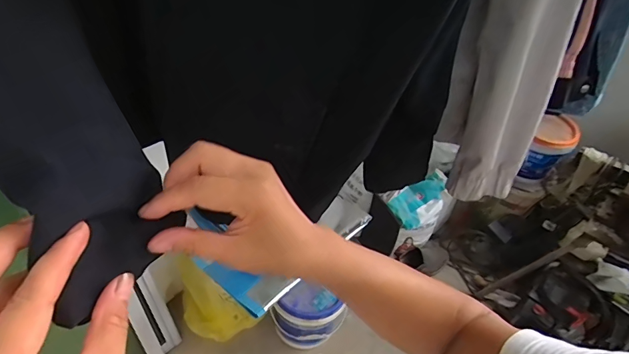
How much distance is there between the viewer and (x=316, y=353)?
146.1cm

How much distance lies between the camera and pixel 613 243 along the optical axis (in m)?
1.320

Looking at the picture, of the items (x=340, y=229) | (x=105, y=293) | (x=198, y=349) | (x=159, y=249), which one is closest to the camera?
(x=105, y=293)

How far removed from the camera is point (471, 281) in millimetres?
1716

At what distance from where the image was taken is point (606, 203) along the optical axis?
4.762 ft

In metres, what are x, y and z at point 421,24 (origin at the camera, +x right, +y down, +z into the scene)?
(0.102, -0.146, 0.393)

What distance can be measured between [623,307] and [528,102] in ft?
4.503

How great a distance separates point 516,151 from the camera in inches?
25.64

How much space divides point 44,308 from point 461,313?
1.075 ft

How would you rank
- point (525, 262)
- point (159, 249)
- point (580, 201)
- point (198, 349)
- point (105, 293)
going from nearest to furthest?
point (105, 293) → point (159, 249) → point (198, 349) → point (580, 201) → point (525, 262)

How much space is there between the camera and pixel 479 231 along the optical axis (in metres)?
1.884

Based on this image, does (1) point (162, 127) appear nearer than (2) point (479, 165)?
Yes

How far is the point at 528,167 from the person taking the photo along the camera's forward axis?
5.608ft

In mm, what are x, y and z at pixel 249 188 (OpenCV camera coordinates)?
(-42, 7, 261)

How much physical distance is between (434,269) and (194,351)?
996mm

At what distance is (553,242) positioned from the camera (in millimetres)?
1782

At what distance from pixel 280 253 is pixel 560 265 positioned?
150.5cm

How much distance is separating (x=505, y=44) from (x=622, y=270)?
1.557m

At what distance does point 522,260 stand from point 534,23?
161.8 cm

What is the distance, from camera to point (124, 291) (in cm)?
23.3

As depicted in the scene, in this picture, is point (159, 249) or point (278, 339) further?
point (278, 339)

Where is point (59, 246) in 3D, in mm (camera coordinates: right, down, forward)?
(-131, 36, 209)

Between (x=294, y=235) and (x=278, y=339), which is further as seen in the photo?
(x=278, y=339)
